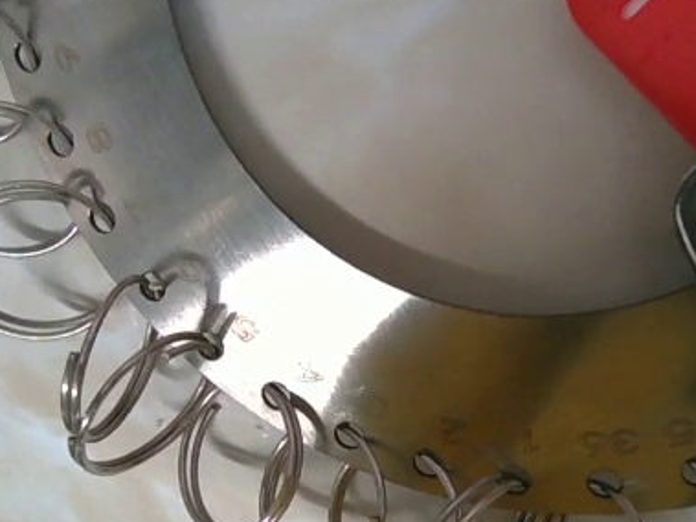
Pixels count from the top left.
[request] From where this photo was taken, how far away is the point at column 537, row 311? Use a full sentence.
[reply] The point at column 537, row 311 has a depth from the camera of 9.2 centimetres.
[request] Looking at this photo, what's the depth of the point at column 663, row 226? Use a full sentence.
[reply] Along the camera's viewing axis, the point at column 663, row 226 is 8.5 centimetres out.
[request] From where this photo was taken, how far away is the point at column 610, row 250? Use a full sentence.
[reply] The distance from the camera to the point at column 610, row 250 comes out to 8.7 centimetres.
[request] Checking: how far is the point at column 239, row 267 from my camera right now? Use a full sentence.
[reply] The camera is separated from the point at column 239, row 267 by 10.2 centimetres.
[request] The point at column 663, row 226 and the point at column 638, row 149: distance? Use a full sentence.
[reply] The Euclidean distance from the point at column 663, row 226 to the point at column 638, row 149 measures 1.0 centimetres.
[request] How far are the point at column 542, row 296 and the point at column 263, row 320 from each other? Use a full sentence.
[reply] The 3D distance between the point at column 542, row 296 and the point at column 263, row 320 comes to 3.9 centimetres.
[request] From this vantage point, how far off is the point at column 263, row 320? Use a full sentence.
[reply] The point at column 263, row 320 is at a depth of 10.3 centimetres.
